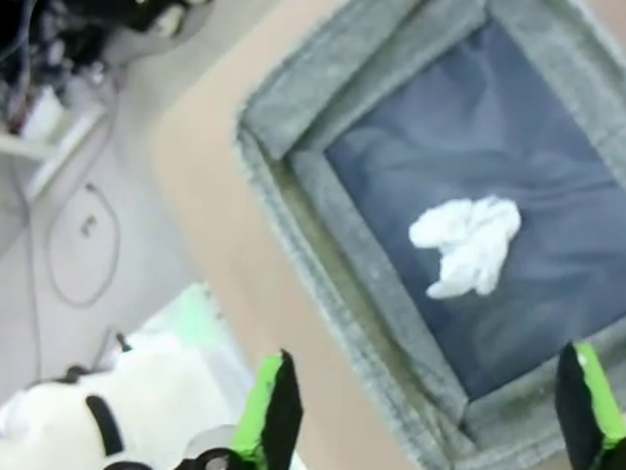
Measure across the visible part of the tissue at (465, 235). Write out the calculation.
Real size ≈ 5.7 cm
Edges: (463, 199), (470, 291)
Size in the image = sqrt((470 - 463)^2 + (291 - 199)^2) = 92 px
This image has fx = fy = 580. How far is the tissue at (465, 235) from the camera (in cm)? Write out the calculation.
Depth = focal length * real size / size in the image = 580 * 5.7 / 92 = 35.9 cm
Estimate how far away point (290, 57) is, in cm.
35.3
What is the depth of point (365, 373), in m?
0.331
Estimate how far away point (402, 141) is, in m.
0.398
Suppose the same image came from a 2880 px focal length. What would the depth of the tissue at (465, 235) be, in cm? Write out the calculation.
Depth = focal length * real size / size in the image = 2880 * 5.7 / 92 = 178.4 cm
